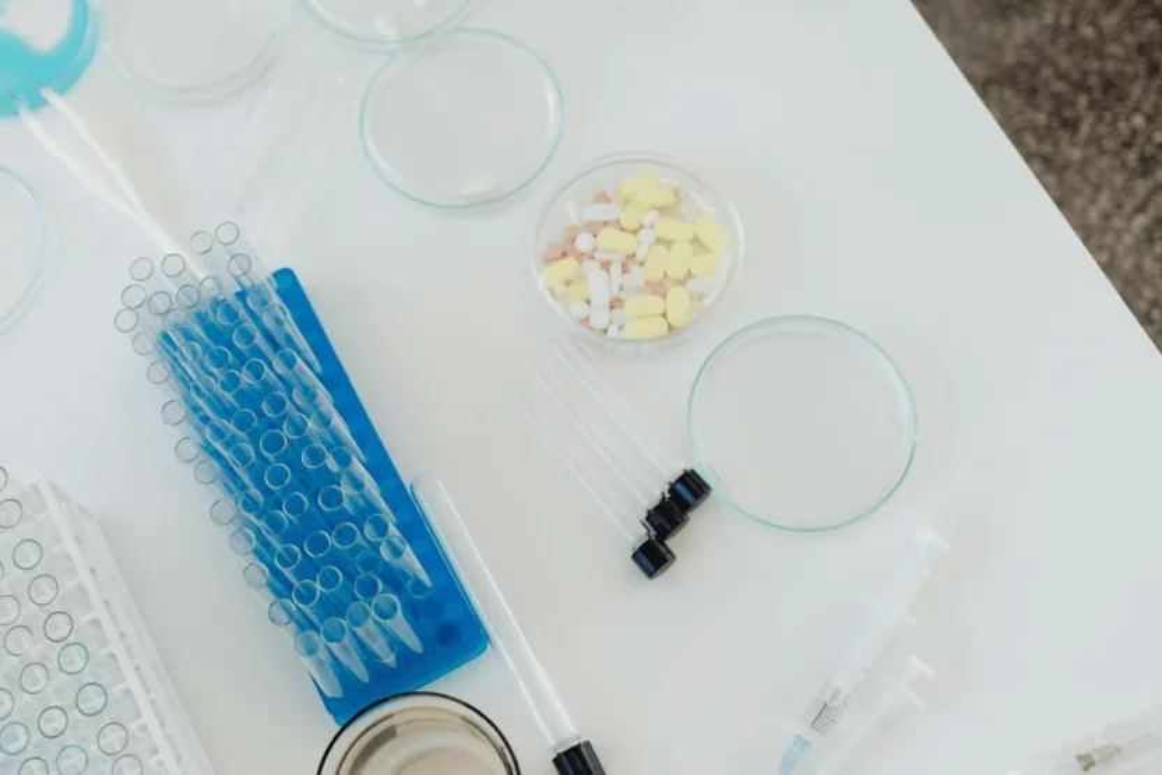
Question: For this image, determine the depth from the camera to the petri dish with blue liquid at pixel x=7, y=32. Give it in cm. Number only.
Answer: 93.1

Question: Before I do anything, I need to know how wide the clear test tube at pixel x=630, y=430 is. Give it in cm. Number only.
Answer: 1.6

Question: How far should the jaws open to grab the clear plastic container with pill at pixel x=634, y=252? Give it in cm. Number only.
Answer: 9.3

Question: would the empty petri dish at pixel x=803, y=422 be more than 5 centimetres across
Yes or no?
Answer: Yes.

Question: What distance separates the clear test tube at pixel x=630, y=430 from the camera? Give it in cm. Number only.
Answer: 83.1

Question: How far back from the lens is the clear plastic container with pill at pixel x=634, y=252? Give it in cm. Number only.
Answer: 86.2

